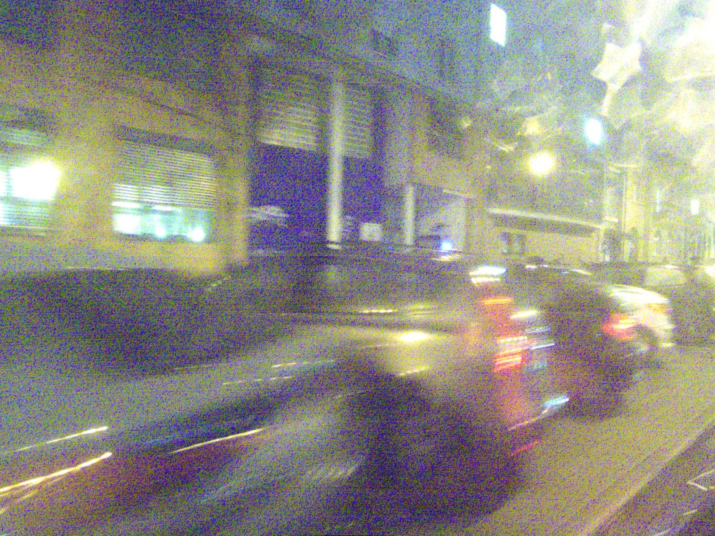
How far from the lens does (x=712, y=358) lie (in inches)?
286

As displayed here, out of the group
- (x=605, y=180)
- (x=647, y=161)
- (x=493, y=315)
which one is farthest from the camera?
(x=647, y=161)

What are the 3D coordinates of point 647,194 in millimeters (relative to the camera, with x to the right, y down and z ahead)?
(21495, -5212, 33437)

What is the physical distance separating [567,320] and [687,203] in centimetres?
3834

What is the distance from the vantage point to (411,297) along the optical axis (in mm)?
3150

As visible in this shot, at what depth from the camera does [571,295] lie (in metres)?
4.75

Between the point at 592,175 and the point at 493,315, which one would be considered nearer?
the point at 493,315

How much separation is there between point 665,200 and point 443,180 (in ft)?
88.5

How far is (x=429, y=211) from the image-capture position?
67.8 ft

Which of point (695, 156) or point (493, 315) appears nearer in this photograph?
point (493, 315)

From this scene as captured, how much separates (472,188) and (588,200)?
937 cm

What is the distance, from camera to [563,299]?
4773mm

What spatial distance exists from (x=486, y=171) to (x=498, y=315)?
16743 mm

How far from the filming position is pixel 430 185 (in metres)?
17.5

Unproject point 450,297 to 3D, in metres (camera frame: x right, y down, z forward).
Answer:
(0.62, 0.19, 2.98)

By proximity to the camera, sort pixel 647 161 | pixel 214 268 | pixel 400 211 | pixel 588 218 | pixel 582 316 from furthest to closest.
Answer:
pixel 647 161 > pixel 588 218 > pixel 400 211 > pixel 582 316 > pixel 214 268

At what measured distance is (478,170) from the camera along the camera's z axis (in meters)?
19.2

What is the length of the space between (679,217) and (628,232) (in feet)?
33.5

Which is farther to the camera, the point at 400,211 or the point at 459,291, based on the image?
the point at 400,211

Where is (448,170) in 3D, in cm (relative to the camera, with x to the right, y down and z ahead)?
(368, -376, 1795)

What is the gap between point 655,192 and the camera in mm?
33320

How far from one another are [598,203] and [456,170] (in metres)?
12.3

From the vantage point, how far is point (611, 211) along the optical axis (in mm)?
30129
